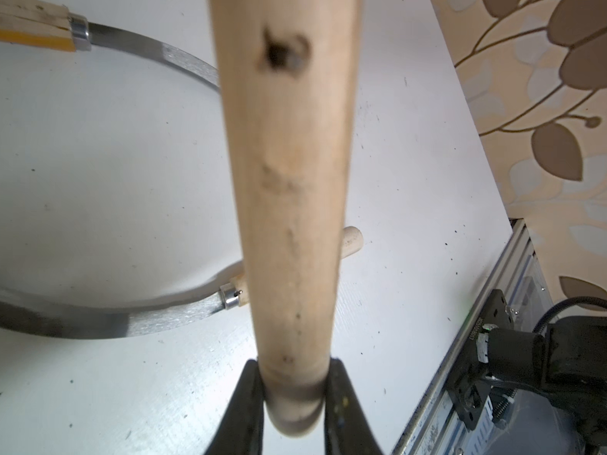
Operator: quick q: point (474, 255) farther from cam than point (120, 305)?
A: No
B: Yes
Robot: B: Yes
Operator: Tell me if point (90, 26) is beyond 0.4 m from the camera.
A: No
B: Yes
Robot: A: No
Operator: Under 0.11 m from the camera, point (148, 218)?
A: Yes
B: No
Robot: B: No
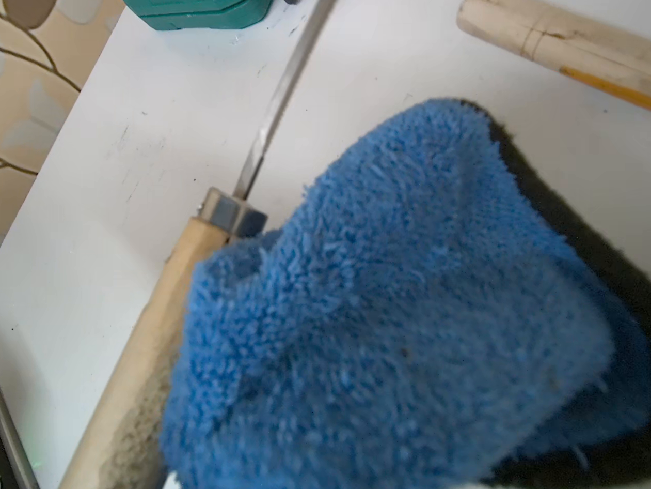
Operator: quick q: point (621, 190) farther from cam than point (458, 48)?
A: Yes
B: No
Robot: B: No
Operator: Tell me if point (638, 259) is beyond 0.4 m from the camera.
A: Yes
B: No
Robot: B: No
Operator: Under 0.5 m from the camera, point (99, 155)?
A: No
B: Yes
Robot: B: Yes
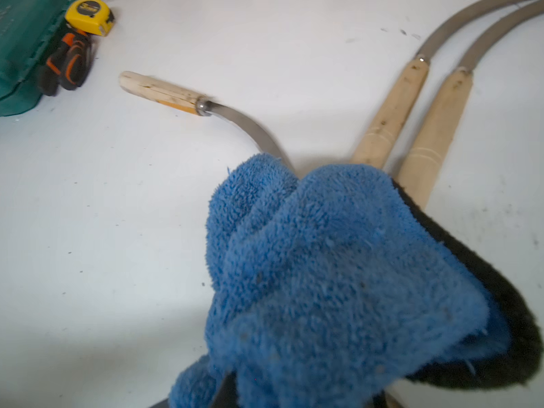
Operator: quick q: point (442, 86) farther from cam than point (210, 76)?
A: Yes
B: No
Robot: B: No
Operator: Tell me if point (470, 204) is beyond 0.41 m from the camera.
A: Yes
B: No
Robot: B: No
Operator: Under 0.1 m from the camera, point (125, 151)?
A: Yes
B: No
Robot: B: No
